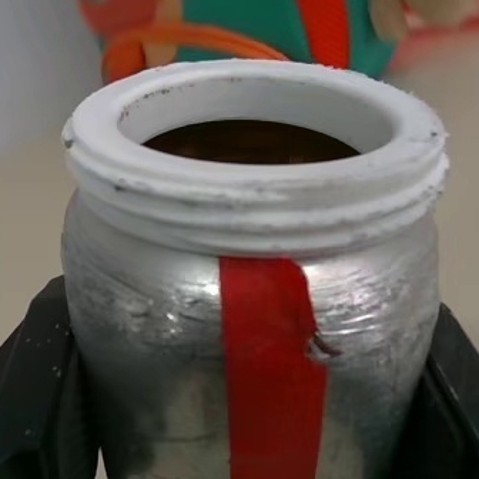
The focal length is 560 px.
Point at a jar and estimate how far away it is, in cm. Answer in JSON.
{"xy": [154, 218], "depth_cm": 5.6}
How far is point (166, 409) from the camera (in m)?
0.062
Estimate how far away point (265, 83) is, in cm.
7.4
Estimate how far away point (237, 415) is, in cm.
6.0
